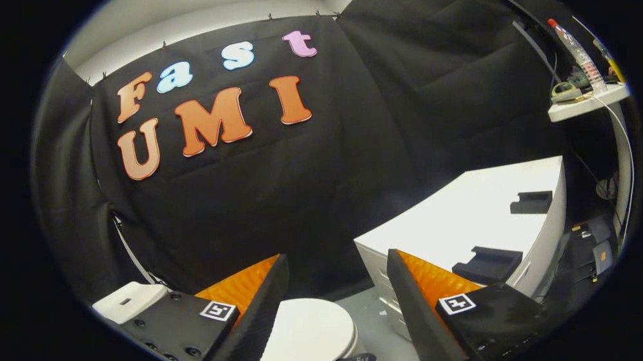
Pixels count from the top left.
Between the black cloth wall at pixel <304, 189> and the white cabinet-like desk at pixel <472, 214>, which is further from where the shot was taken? black cloth wall
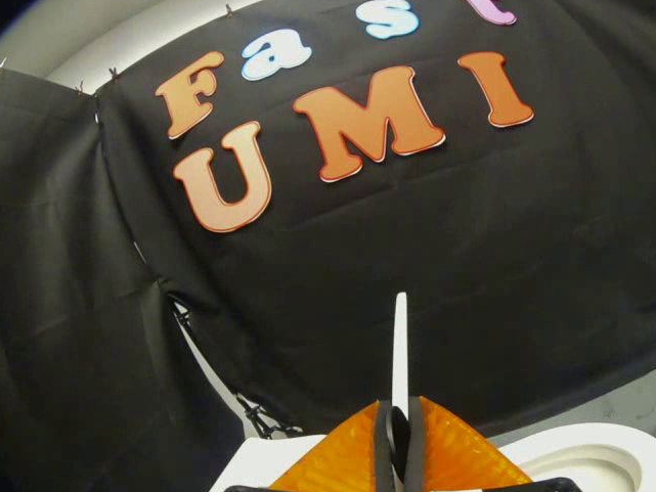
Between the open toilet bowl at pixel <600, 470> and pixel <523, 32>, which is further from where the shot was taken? pixel <523, 32>
